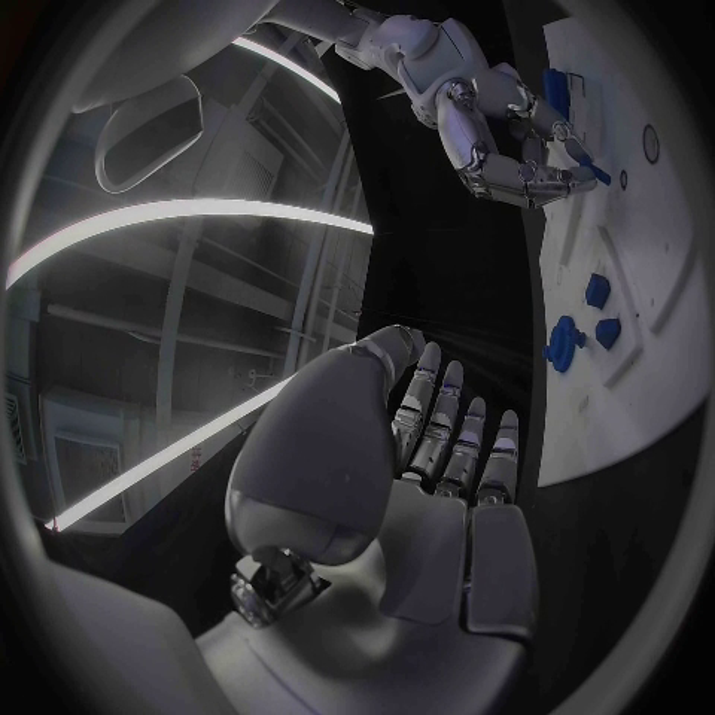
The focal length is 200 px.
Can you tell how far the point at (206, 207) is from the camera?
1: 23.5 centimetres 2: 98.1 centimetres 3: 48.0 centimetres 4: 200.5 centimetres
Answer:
2
